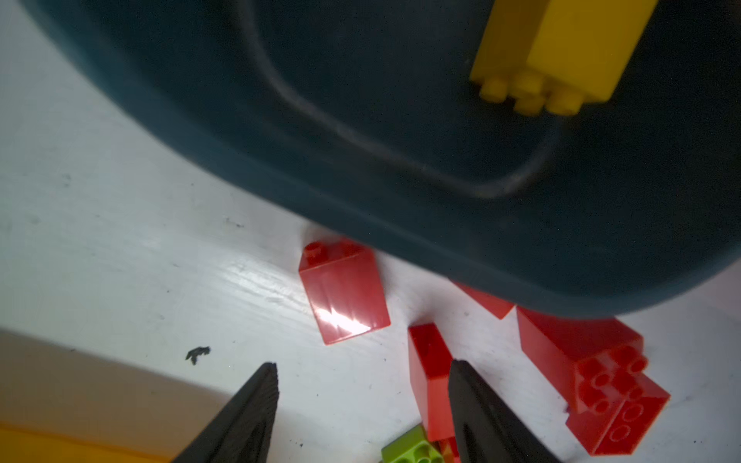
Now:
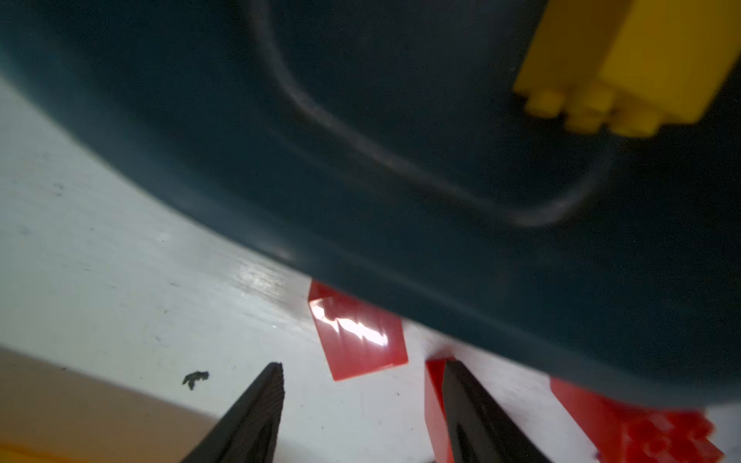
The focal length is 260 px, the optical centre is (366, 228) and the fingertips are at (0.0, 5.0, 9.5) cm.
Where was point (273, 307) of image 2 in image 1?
[267, 283]
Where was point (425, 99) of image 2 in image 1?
[395, 89]
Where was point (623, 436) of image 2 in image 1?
[576, 375]
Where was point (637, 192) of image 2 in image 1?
[576, 164]
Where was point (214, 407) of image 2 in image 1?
[216, 381]
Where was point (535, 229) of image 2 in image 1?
[495, 200]
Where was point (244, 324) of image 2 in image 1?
[241, 300]
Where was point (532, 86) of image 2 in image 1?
[483, 75]
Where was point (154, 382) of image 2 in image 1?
[159, 359]
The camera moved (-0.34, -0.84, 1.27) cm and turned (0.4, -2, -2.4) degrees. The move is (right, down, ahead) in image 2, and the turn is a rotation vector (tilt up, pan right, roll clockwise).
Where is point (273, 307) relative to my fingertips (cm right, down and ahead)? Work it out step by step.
Same point in image 1: (267, 283)
Lens distortion: small
Corrected for the turn = (267, 283) rotated by (-0.4, 2, 2.4) degrees = (275, 280)
Parallax in y = 280 - 307 = -27 px
Pixels from centre = 280 - 228 = 52 px
Depth = (focal length · move down - pixels from centre · move ahead) / parallax = (260 · (-0.84) - 52 · 1.27) / (-27) = (-218.4 - 66.04) / (-27) = -284.44 / (-27) = 10.5 cm
Right of the camera ≈ -3.8 cm
Down from the camera ≈ 3.0 cm
From the fingertips = (right, down, depth) - fingertips = (-3.8, 3.0, 10.5) - (0.0, 5.0, 9.5) = (-3.8, -2.0, 1.0) cm
Between the fingers? no
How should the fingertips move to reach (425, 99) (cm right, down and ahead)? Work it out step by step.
Same point in image 1: (395, 89)
Lens distortion: small, but non-square pixels can throw off triangulation
Estimated depth ≈ 8.6 cm
Right of the camera ≈ 2.0 cm
Down from the camera ≈ -4.0 cm
From the fingertips = (right, down, depth) - fingertips = (2.0, -4.0, 8.6) - (0.0, 5.0, 9.5) = (2.0, -9.0, -0.9) cm
Between the fingers? no
